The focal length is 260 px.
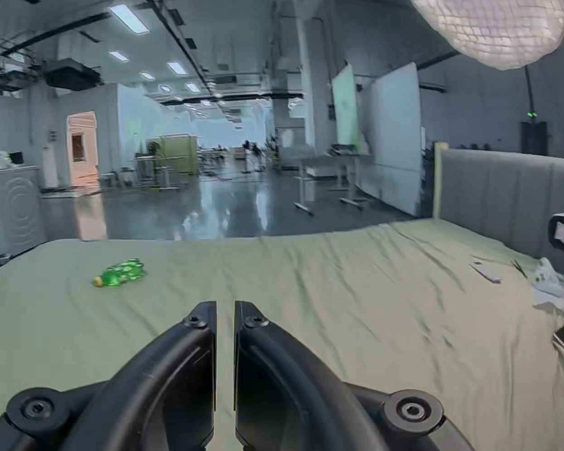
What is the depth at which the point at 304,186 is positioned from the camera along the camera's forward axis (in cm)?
386.5

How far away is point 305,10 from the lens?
3688 millimetres

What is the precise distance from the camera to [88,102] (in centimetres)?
514.5

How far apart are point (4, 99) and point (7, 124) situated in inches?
28.91

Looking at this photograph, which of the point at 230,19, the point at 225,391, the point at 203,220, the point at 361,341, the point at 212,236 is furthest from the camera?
the point at 230,19

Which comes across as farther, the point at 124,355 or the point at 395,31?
the point at 395,31

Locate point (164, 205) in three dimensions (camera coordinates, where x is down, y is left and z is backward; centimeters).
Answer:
(-29.9, 190.1, -392.0)

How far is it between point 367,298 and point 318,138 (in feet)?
18.664

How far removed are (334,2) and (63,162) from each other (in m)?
8.648

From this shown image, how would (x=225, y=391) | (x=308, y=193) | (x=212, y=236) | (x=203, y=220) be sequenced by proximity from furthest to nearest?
(x=308, y=193)
(x=203, y=220)
(x=212, y=236)
(x=225, y=391)

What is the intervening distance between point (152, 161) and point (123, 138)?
3.986 ft

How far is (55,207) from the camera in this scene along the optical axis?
361.3 cm

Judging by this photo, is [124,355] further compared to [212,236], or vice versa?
[212,236]

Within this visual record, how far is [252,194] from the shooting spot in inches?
185.26

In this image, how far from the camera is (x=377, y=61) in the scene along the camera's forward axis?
6.517 metres

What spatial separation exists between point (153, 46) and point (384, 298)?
8.035 m

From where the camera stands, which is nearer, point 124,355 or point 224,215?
point 124,355

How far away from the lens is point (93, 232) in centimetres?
256.4

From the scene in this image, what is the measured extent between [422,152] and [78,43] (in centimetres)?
821.3

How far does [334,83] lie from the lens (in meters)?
4.292

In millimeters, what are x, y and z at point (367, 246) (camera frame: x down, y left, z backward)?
(84, -330, -980)

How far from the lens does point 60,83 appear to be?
427.1 cm

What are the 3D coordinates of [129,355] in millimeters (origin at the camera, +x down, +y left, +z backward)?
(263, 274, -401)
